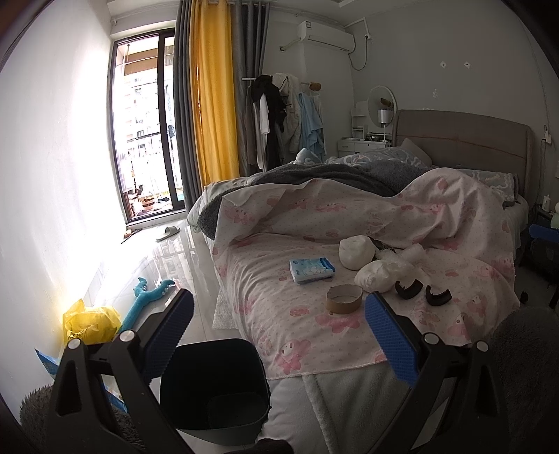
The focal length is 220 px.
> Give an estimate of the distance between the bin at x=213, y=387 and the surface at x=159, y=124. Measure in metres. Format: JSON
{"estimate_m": 2.35}
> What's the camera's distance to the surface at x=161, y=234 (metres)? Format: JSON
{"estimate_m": 1.79}
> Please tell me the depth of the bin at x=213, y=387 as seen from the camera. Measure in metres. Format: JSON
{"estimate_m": 0.48}
